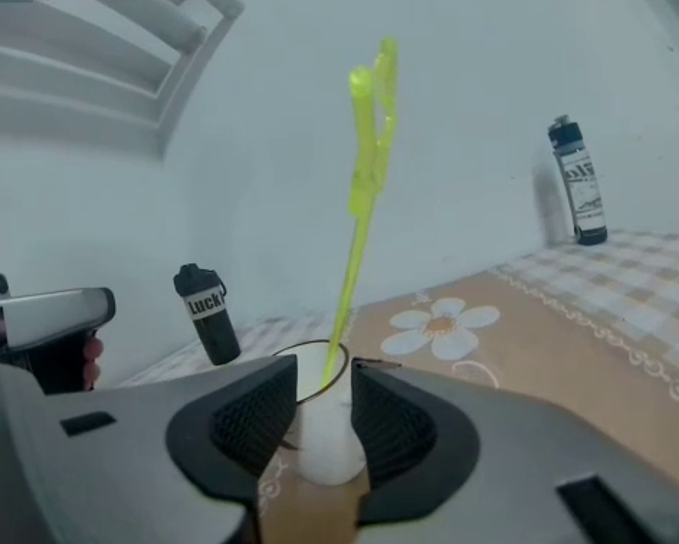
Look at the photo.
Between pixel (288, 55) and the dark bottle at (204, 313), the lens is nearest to the dark bottle at (204, 313).
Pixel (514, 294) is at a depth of 304 millimetres.
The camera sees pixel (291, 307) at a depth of 602 millimetres.
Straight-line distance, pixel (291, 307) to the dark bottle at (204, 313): 253 millimetres.
